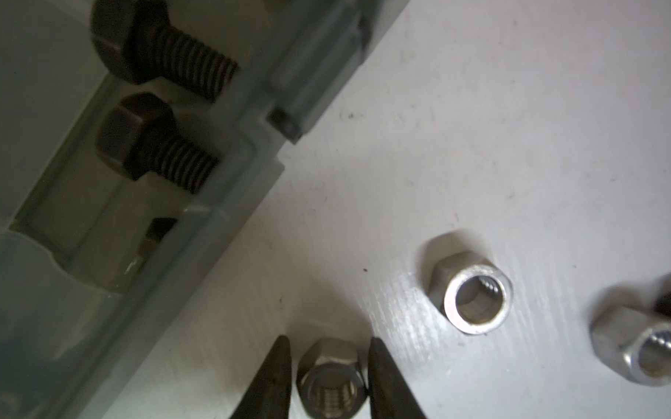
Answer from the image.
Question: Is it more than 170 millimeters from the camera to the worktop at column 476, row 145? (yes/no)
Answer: no

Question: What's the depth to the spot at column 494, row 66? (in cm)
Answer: 8.6

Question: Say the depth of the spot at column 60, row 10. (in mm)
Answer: 79

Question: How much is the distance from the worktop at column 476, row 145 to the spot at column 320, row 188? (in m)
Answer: 0.057

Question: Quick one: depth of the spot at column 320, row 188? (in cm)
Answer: 9.0

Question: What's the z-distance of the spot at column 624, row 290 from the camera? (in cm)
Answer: 9.6

